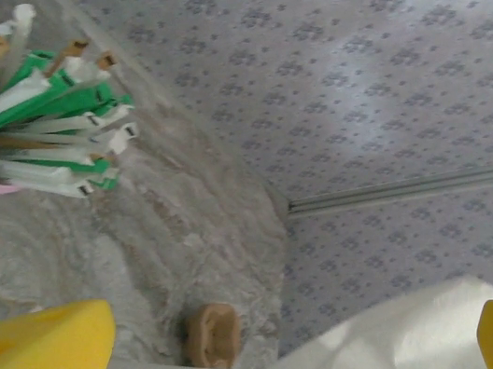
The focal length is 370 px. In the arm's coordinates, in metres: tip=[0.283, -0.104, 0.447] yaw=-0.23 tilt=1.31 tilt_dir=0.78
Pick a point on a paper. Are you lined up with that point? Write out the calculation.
Paper: at (409, 352)
Spot straight below the gripper: left of the picture
Error right in the picture ≈ 0.129 m
Error up in the picture ≈ 0.000 m
Picture right, in the arm's axes = (cos(yaw), sin(yaw)) = (cos(-0.23), sin(-0.23)) = (0.974, -0.228)
Picture up, in the arm's axes = (-sin(yaw), cos(yaw)) = (0.228, 0.974)
Move = error right × picture right + error up × picture up = 0.129 × (0.974, -0.228) + 0.000 × (0.228, 0.974) = (0.126, -0.029) m
Target = tip + move = (0.283, -0.104) + (0.126, -0.029) = (0.409, -0.133) m
Distance to move = √(0.126² + (-0.029)²) = 0.129 m
Lined up (within 0.02 m)? 0.129 ≥ 0.02, so no
